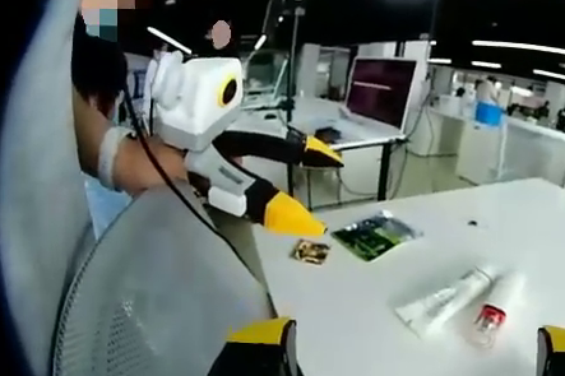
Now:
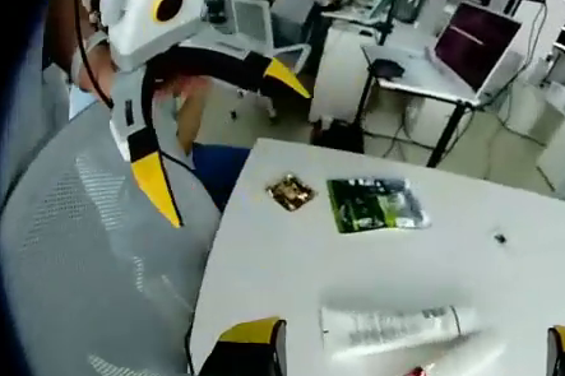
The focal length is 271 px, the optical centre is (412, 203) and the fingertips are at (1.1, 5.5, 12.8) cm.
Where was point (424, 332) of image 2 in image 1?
[470, 287]
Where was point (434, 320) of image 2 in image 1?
[470, 278]
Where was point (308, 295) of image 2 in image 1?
[377, 306]
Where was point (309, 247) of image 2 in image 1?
[352, 279]
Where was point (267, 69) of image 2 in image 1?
[307, 143]
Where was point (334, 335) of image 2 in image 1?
[417, 319]
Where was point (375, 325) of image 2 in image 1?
[437, 298]
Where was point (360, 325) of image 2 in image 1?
[428, 304]
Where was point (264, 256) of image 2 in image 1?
[325, 298]
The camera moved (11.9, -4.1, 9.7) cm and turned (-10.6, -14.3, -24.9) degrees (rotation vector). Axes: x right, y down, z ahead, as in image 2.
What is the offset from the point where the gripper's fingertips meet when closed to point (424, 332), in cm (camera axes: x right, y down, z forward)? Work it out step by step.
Match in image 1: (470, 287)
Lens distortion: small
Without the rotation = (470, 287) rotated by (10.6, 14.3, 24.9) degrees = (507, 271)
Parallax in x = 507 - 424 = 83 px
Pixels from centre = 507 - 412 = 95 px
Depth = (focal length × move right - pixels from centre × move ahead) / parallax = (271 × 11.9 - 95 × 9.7) / 83 = (3224.9 - 921.5) / 83 = 2303.4 / 83 = 27.8 cm
Right of the camera ≈ 1.4 cm
Down from the camera ≈ 14.4 cm
Offset = (right, down, depth) - fingertips = (1.4, 14.4, 27.8) - (1.1, 5.5, 12.8) = (0.3, 8.9, 15.0) cm
Between the fingers? no
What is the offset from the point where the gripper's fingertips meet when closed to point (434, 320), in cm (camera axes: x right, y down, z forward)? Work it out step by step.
Match in image 1: (470, 278)
Lens distortion: small
Without the rotation = (470, 278) rotated by (10.6, 14.3, 24.9) degrees = (511, 263)
Parallax in x = 511 - 434 = 77 px
Pixels from centre = 511 - 412 = 99 px
Depth = (focal length × move right - pixels from centre × move ahead) / parallax = (271 × 11.9 - 99 × 9.7) / 77 = (3224.9 - 960.3) / 77 = 2264.6 / 77 = 29.4 cm
Right of the camera ≈ 2.6 cm
Down from the camera ≈ 13.6 cm
Offset = (right, down, depth) - fingertips = (2.6, 13.6, 29.4) - (1.1, 5.5, 12.8) = (1.5, 8.1, 16.6) cm
Between the fingers? no
